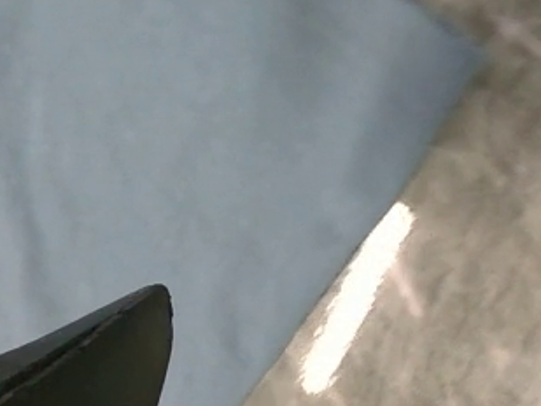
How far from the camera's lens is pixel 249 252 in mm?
224

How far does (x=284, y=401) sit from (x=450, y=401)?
0.059m

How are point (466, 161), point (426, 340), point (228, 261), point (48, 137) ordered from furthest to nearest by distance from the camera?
point (48, 137) > point (228, 261) > point (426, 340) > point (466, 161)

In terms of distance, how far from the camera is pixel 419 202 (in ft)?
0.625

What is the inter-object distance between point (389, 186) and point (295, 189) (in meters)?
0.030

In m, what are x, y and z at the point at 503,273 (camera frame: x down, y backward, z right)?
(0.020, -0.184, 0.064)

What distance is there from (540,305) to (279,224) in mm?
82

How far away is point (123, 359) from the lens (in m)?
0.129

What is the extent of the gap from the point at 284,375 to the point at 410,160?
0.088m

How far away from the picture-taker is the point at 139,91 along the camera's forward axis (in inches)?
8.94

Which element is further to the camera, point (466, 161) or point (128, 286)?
point (128, 286)

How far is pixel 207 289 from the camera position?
237 mm

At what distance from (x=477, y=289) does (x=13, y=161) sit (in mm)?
170

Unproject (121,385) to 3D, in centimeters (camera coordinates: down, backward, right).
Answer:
(3.3, -12.8, -2.6)

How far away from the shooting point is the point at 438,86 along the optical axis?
179mm

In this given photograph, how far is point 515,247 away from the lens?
0.590 ft

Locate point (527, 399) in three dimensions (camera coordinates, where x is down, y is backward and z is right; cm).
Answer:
(5.8, -19.0, 7.5)

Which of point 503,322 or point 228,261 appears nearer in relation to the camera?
point 503,322

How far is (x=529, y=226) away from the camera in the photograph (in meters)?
0.176

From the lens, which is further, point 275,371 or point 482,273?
point 275,371

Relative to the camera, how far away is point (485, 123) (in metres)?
0.175

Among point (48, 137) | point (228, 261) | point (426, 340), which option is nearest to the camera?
point (426, 340)

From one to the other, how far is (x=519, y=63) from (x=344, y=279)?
0.083 metres
